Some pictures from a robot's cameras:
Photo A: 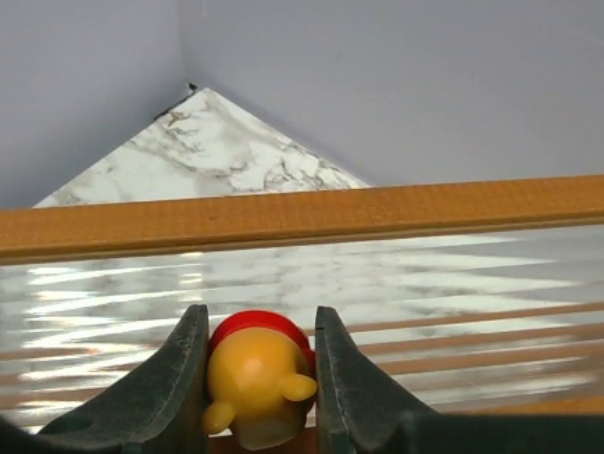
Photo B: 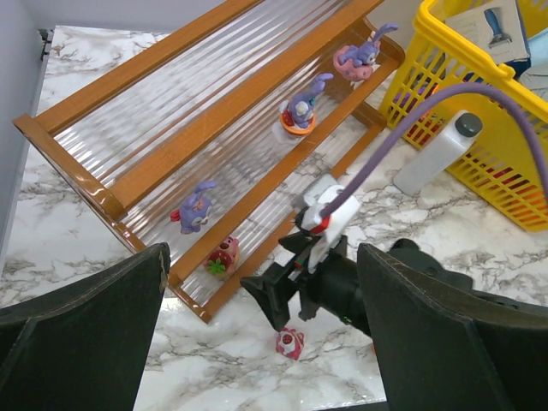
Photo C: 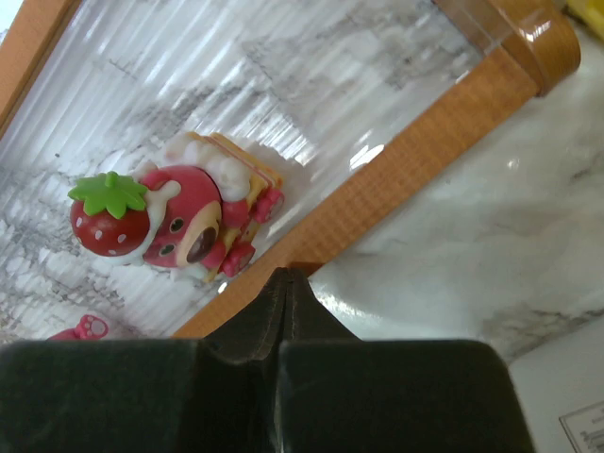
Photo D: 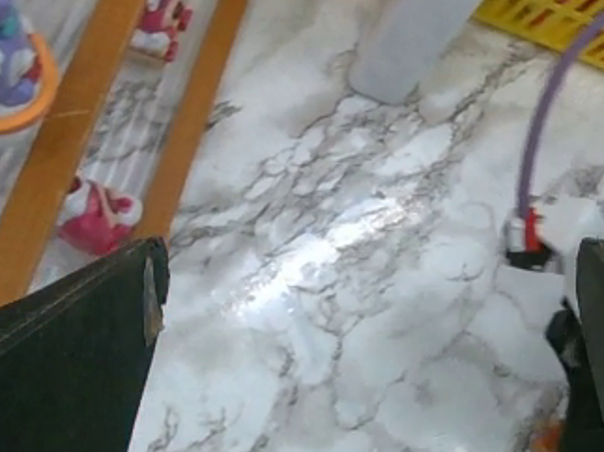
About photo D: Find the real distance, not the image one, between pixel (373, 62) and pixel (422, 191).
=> roughly 4.1 inches
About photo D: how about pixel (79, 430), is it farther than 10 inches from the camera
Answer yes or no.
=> no
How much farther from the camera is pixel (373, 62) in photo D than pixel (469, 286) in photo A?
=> 12.6 inches
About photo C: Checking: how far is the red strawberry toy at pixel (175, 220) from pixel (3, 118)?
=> roughly 7.2 inches
